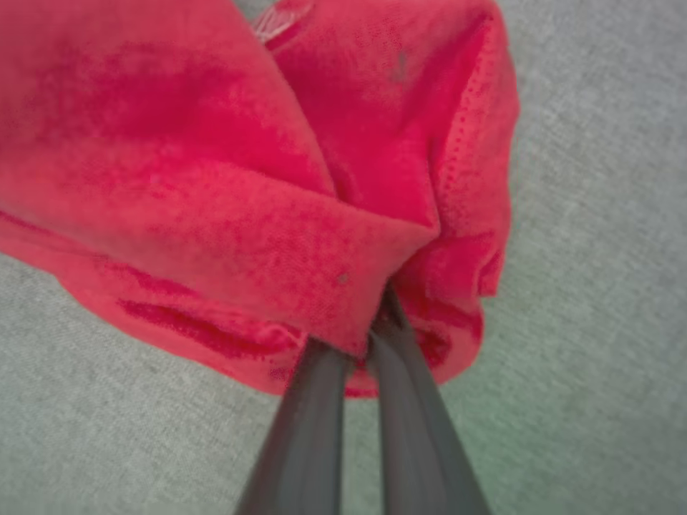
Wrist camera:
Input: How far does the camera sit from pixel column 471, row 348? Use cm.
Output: roughly 9.3 cm
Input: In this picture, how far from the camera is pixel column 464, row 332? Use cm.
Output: roughly 9.3 cm
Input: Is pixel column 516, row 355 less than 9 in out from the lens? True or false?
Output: true
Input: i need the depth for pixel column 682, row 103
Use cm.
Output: roughly 9.6 cm
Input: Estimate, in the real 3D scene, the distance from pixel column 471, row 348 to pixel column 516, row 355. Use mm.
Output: roughly 15 mm
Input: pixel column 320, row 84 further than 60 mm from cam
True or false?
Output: true
